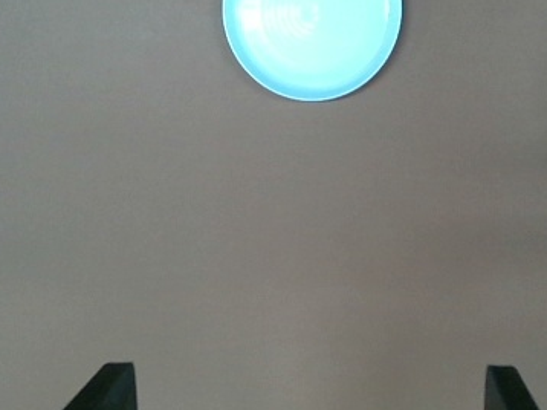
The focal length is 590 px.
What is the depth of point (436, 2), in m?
0.625
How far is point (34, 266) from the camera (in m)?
0.698
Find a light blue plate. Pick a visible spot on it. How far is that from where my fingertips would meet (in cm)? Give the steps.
Where the fingertips would meet: pixel (309, 399), depth ≈ 16.4 cm
Light blue plate: pixel (313, 6), depth ≈ 62.6 cm
Forward = object depth − fingertip depth = 62.6 − 16.4 = 46.2 cm
Right of the fingertips ≈ -2.5 cm
Down from the fingertips ≈ -24.0 cm
Straight-line distance = √(forward² + right² + down²) = √(46.2² + (-2.5)² + (-24.0)²) = 52.1 cm
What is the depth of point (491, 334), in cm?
68.7
